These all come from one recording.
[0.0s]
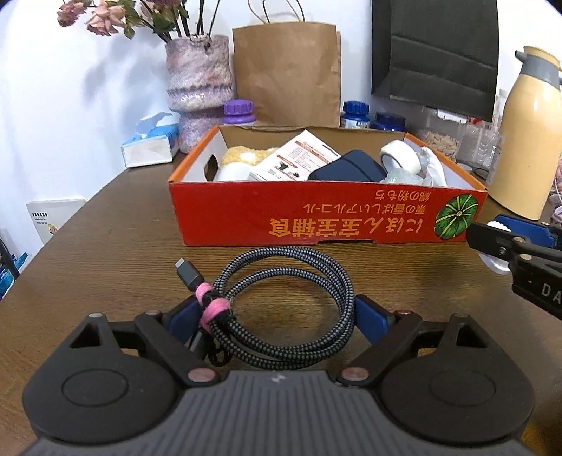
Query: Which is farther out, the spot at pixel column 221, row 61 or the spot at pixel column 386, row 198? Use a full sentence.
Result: Between the spot at pixel column 386, row 198 and the spot at pixel column 221, row 61, the one that lies farther from the camera is the spot at pixel column 221, row 61.
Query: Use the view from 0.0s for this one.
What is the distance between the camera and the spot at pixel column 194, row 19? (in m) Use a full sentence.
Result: The distance from the camera to the spot at pixel column 194, row 19 is 0.416 m.
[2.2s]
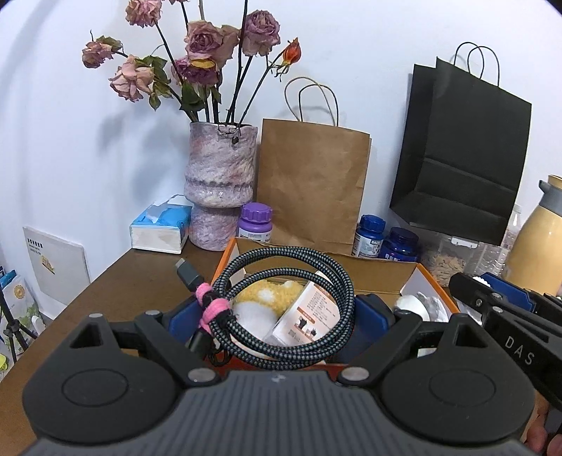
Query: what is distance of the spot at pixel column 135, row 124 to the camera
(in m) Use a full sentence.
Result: The picture puts the spot at pixel column 135, row 124 at a depth of 0.534 m.
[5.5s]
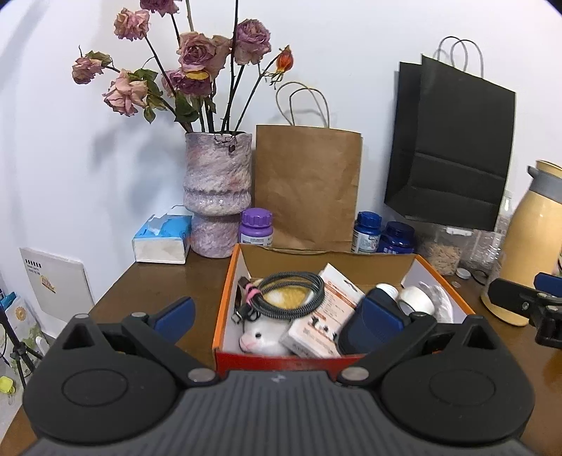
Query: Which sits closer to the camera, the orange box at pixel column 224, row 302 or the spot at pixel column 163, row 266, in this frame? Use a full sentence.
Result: Between the orange box at pixel column 224, row 302 and the spot at pixel column 163, row 266, the one that comes first in depth is the orange box at pixel column 224, row 302.
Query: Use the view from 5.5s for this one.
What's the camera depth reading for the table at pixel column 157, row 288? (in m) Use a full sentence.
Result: The z-distance from the camera to the table at pixel column 157, row 288 is 0.400 m.
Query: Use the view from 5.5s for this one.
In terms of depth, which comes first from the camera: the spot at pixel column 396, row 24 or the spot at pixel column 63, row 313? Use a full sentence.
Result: Looking at the spot at pixel column 396, row 24 and the spot at pixel column 63, row 313, what sits nearer the lens is the spot at pixel column 396, row 24.
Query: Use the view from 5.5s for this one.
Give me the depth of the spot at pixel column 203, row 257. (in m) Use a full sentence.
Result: From where the picture was taken, the spot at pixel column 203, row 257 is about 0.515 m away.
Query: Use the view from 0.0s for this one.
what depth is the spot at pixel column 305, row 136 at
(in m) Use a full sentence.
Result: The depth at the spot at pixel column 305, row 136 is 0.343 m.
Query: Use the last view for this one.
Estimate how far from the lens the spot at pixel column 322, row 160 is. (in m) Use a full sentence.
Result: The camera sees the spot at pixel column 322, row 160 at a depth of 0.473 m.
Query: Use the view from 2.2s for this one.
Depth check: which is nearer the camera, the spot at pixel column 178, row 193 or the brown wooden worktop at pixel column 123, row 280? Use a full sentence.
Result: Checking the spot at pixel column 178, row 193 against the brown wooden worktop at pixel column 123, row 280, the one with less depth is the brown wooden worktop at pixel column 123, row 280.
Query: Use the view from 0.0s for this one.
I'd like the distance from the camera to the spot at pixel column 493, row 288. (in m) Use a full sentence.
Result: The distance between the lens and the spot at pixel column 493, row 288 is 0.201 m.
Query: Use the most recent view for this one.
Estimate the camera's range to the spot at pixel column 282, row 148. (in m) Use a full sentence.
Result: The depth of the spot at pixel column 282, row 148 is 0.482 m.
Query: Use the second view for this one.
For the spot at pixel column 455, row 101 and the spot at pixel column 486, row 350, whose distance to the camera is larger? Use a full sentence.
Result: When the spot at pixel column 455, row 101 and the spot at pixel column 486, row 350 are compared by camera distance, the farther is the spot at pixel column 455, row 101.
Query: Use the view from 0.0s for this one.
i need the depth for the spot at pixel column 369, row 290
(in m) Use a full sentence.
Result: By my estimate, the spot at pixel column 369, row 290 is 0.210 m from the camera.
